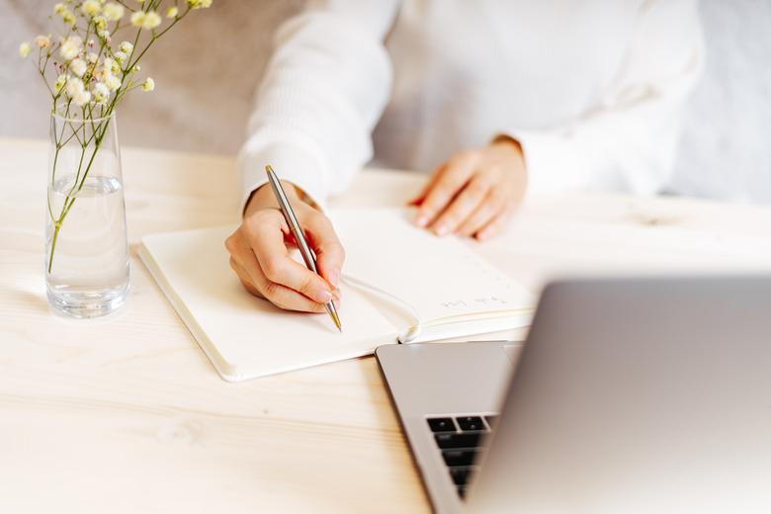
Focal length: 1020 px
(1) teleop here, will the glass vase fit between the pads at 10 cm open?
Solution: Yes.
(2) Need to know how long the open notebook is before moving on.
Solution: Around 26.7 cm.
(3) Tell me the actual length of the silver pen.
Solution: Around 13.1 cm.
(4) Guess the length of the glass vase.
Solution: Around 14.0 cm.
